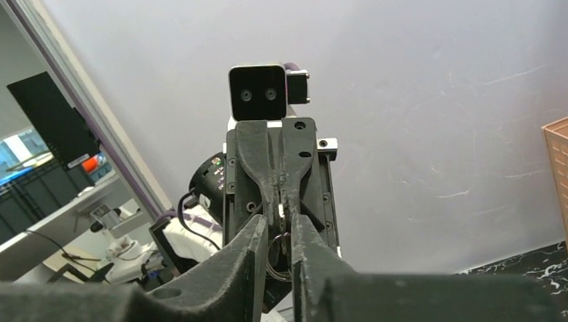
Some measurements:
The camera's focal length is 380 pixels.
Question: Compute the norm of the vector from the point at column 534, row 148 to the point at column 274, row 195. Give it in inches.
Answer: 27.1

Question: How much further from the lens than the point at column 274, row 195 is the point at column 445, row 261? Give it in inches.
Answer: 23.7

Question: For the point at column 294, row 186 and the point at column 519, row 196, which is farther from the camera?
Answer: point at column 519, row 196

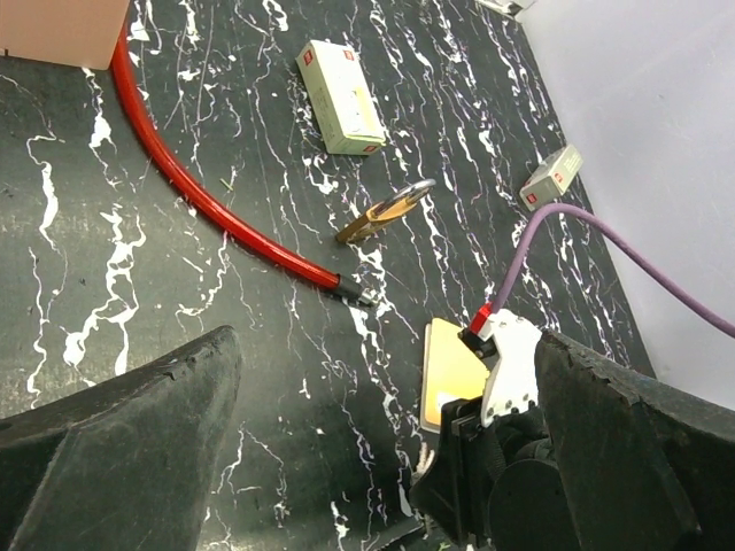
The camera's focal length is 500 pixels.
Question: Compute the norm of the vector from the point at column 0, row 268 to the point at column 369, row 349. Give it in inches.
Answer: 10.6

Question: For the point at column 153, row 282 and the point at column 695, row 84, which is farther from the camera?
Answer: point at column 695, row 84

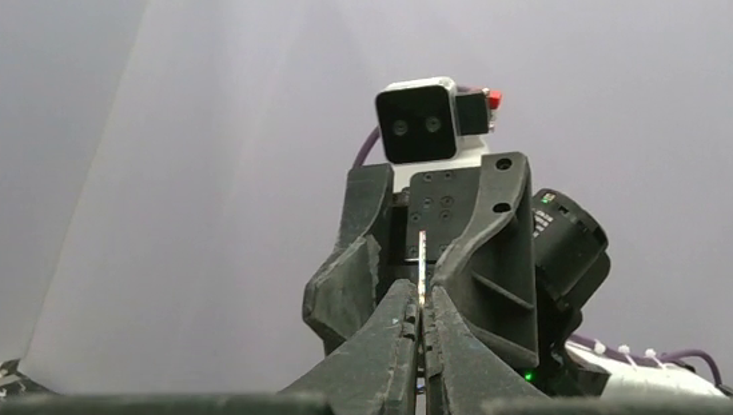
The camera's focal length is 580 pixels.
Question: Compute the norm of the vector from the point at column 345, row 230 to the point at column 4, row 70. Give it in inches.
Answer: 26.9

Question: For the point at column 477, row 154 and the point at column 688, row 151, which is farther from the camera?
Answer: point at column 688, row 151

